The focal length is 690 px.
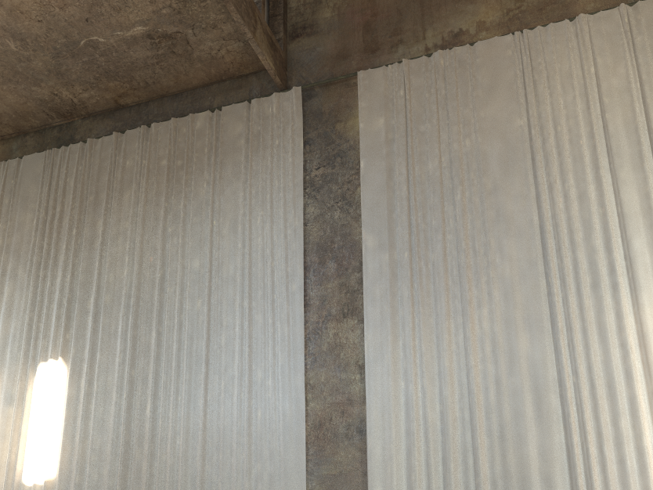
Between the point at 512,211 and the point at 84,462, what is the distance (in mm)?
7454

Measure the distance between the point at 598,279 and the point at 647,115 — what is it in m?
2.52

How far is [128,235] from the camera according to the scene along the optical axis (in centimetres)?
1196

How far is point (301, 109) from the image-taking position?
1179 cm

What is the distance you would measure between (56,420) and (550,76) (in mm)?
9243

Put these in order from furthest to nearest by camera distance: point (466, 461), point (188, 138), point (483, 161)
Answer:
point (188, 138), point (483, 161), point (466, 461)

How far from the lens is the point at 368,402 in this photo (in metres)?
9.21

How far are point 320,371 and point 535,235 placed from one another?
355 centimetres

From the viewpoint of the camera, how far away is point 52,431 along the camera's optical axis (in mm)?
10755

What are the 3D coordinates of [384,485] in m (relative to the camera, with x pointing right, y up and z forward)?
(0.75, -3.14, 8.68)

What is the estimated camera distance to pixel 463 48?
11164mm

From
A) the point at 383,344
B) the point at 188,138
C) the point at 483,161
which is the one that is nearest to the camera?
the point at 383,344

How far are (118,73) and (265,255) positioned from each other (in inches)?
179

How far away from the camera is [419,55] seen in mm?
11620

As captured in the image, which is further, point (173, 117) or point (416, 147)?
point (173, 117)

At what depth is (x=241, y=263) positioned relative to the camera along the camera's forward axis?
10.9 metres

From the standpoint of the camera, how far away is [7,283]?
40.8ft

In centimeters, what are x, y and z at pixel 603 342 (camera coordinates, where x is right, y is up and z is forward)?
(349, -122, 853)

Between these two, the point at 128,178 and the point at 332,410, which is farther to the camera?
the point at 128,178

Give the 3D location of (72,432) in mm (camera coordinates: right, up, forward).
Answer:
(-4033, -2960, 10675)

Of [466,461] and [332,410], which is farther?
[332,410]

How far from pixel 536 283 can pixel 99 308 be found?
704 cm

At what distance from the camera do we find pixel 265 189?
11.3 metres
